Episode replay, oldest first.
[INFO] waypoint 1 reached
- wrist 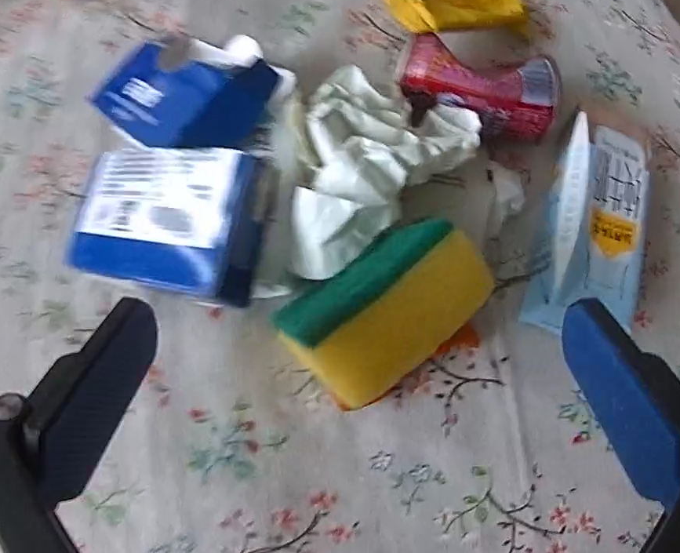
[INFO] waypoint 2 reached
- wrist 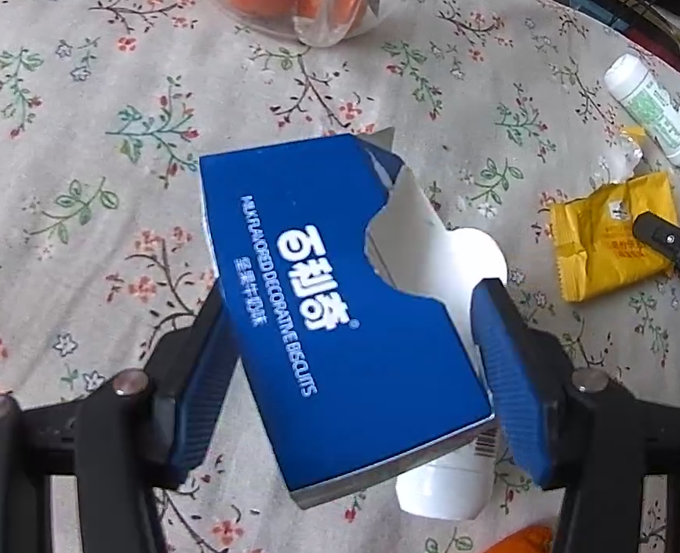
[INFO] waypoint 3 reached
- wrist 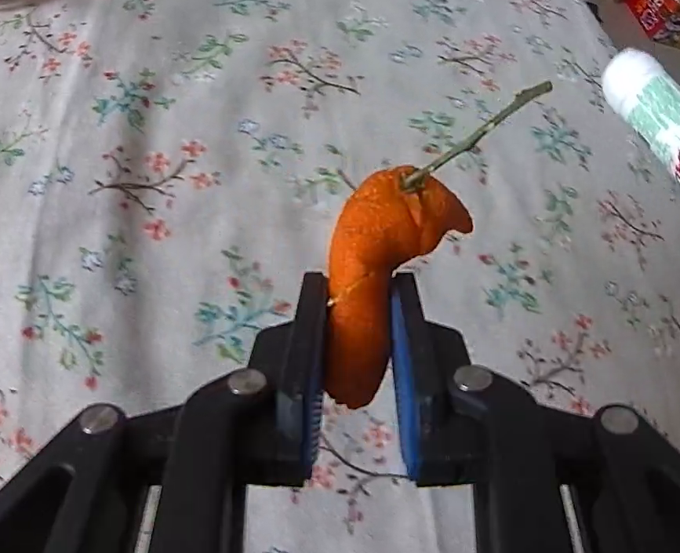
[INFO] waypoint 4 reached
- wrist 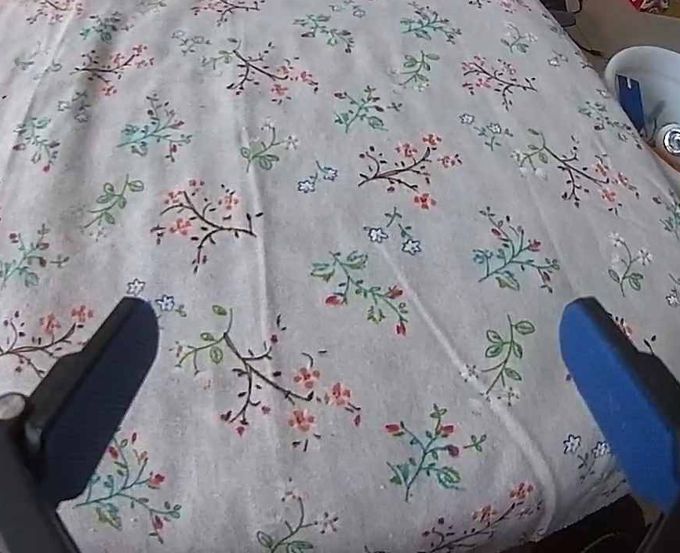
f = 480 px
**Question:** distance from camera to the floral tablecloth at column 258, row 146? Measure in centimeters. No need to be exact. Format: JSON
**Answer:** {"result_cm": 27}

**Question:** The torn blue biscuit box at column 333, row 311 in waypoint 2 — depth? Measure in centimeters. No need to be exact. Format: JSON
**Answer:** {"result_cm": 11}

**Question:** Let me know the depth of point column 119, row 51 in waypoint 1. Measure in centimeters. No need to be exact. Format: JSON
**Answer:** {"result_cm": 25}

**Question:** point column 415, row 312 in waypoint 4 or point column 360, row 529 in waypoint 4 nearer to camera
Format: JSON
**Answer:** {"result": "point column 360, row 529 in waypoint 4"}

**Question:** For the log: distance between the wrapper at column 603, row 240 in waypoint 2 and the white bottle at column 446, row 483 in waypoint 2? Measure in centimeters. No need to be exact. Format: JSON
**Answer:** {"result_cm": 17}

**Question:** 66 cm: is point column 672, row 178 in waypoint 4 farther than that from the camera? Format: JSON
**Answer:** {"result": false}

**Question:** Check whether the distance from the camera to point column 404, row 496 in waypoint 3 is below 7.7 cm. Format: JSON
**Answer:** {"result": false}

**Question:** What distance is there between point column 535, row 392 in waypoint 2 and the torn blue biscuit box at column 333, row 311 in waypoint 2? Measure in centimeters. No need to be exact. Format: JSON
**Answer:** {"result_cm": 5}

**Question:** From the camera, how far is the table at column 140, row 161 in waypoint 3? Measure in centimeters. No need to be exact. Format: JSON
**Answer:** {"result_cm": 21}

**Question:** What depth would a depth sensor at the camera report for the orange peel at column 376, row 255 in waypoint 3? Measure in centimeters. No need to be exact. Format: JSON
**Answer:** {"result_cm": 11}

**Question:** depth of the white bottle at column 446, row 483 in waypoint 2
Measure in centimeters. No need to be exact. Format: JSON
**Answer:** {"result_cm": 16}

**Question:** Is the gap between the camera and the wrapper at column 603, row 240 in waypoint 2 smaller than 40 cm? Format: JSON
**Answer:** {"result": true}

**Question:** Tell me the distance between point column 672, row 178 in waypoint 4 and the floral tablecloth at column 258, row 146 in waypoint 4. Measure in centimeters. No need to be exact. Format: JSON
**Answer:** {"result_cm": 30}

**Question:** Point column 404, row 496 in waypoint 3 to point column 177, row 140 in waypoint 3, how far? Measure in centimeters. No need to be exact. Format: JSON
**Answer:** {"result_cm": 19}

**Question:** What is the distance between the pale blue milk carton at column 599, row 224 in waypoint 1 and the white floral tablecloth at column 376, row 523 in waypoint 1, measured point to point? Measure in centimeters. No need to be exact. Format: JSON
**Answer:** {"result_cm": 17}

